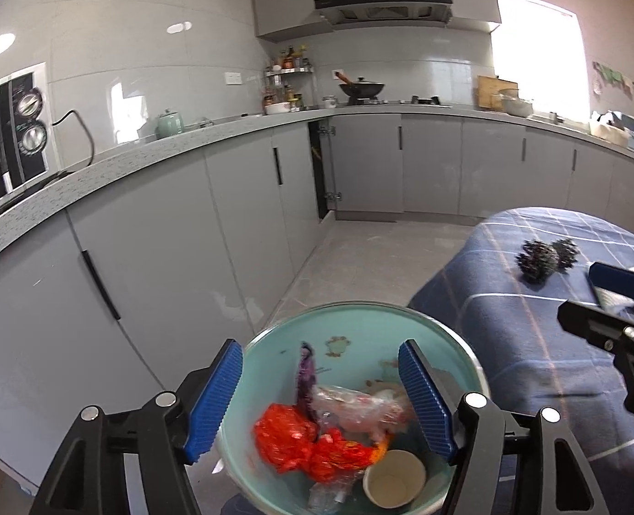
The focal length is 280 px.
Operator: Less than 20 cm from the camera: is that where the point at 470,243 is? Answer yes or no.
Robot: no
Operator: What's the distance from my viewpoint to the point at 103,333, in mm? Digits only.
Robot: 399
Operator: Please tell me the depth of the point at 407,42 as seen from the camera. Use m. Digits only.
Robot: 1.642
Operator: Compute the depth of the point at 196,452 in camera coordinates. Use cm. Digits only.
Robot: 6.0
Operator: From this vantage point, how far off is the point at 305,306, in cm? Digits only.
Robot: 121.8
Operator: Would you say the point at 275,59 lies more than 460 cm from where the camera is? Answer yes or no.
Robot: no
